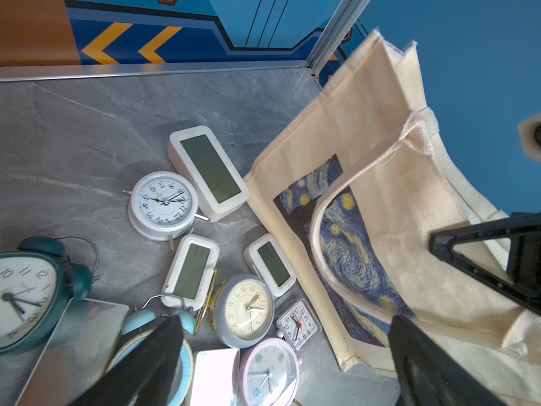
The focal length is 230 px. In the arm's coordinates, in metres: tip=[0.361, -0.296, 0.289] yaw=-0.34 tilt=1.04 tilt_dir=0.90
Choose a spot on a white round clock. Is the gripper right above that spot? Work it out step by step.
White round clock: at (163, 204)
Spot straight below the gripper: (195, 327)
Gap right in the picture ≈ -0.067 m
Gap up in the picture ≈ 0.139 m
Picture right, in the arm's axes = (cos(yaw), sin(yaw)) = (cos(-0.34), sin(-0.34)) = (0.943, -0.333)
Picture up, in the arm's axes = (-sin(yaw), cos(yaw)) = (0.333, 0.943)
Move = gap right · picture right + gap up · picture up = -0.067 · (0.943, -0.333) + 0.139 · (0.333, 0.943) = (-0.017, 0.153) m
New position = tip + move = (0.361, -0.296) + (-0.017, 0.153) = (0.344, -0.143) m
Length of the move = √((-0.017)² + 0.153²) = 0.154 m
Lined up (within 0.02 m)? 0.154 ≥ 0.02, so no
